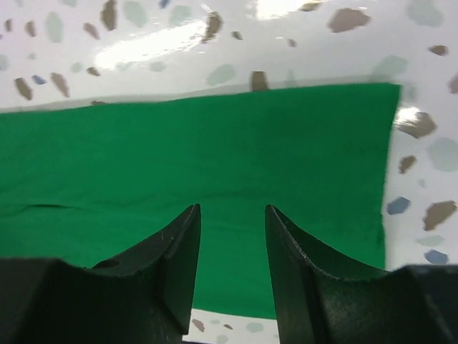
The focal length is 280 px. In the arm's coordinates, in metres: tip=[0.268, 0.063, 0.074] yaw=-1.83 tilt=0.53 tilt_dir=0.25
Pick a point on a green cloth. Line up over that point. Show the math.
Green cloth: pixel (122, 168)
Going straight down, the gripper lands at: (257, 166)
Gap right in the picture ~ -0.117 m
Gap up in the picture ~ -0.014 m
Picture right, in the arm's axes = (cos(yaw), sin(yaw)) = (cos(-1.83), sin(-1.83)) = (-0.256, -0.967)
Picture up, in the arm's axes = (-sin(yaw), cos(yaw)) = (0.967, -0.256)
Move = gap right * picture right + gap up * picture up = -0.117 * (-0.256, -0.967) + (-0.014) * (0.967, -0.256) = (0.016, 0.117) m
Goal = tip + move = (0.268, 0.063) + (0.016, 0.117) = (0.284, 0.180) m
Length of the move = sqrt(0.016**2 + 0.117**2) = 0.118 m
Lined up before moving (within 0.02 m)? 0.118 >= 0.02, so no
